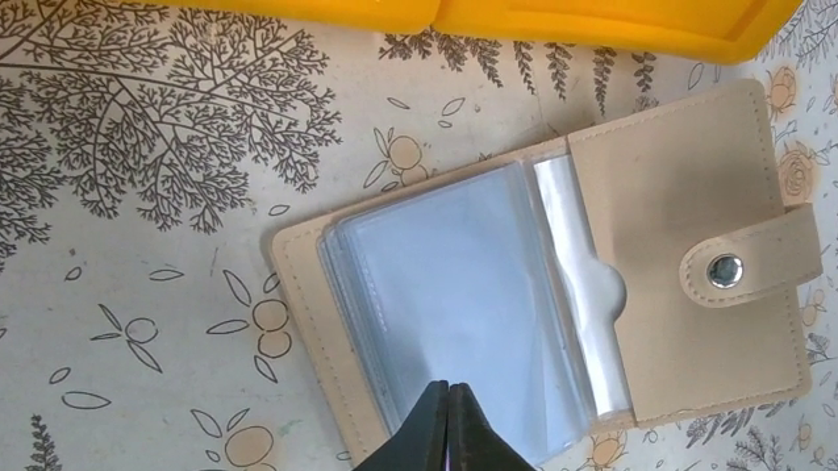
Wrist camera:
Must the card holder near x=650, y=191 travel right to line up horizontally with the gripper, which stays where it is? Write 1 for yes and 0 for no. 0
I need the image direction: is the yellow bin near x=716, y=32 up or down from the card holder near x=650, y=191 in this shot? up
Is the gripper horizontally offset to the right of the yellow bin near x=716, y=32? Write 1 for yes and 0 for no. 0
Is 80mm forward too short, in the sense that the gripper's fingertips would stop short of the yellow bin near x=716, y=32? Write 1 for yes and 0 for no. 1
